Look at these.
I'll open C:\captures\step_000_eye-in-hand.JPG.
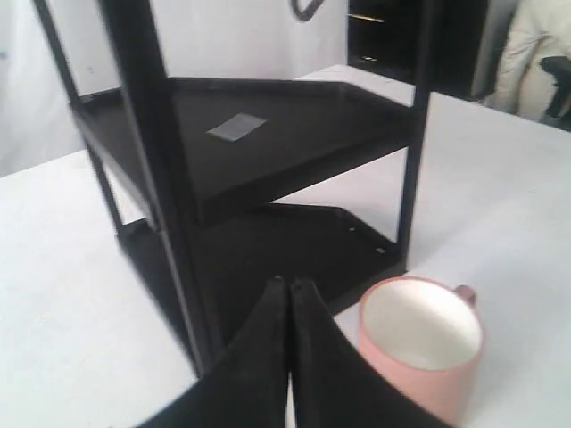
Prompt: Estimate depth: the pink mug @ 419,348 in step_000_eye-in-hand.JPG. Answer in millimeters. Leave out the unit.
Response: 358

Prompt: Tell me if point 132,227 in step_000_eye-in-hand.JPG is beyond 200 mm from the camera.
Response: yes

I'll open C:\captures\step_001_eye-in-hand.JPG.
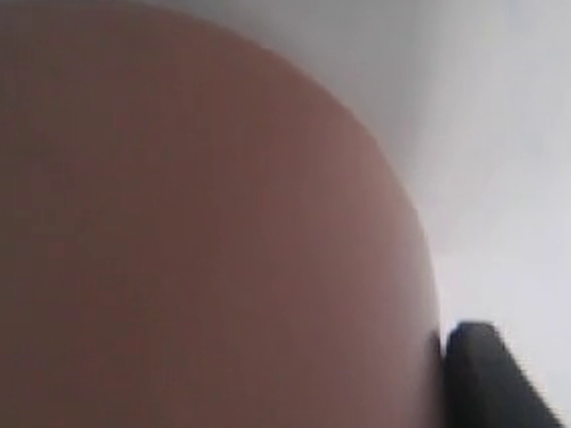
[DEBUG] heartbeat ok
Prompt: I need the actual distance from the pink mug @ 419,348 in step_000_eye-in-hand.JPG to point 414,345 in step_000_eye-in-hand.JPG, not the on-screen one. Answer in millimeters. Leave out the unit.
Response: 4

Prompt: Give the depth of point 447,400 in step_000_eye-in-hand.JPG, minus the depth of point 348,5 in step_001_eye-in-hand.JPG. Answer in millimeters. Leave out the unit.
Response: 147

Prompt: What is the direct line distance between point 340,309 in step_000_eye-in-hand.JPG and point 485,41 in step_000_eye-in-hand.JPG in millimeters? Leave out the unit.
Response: 2378

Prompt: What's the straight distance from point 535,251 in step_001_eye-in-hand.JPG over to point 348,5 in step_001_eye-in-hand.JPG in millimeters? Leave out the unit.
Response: 47

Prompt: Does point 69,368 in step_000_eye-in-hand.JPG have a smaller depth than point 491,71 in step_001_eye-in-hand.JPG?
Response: no

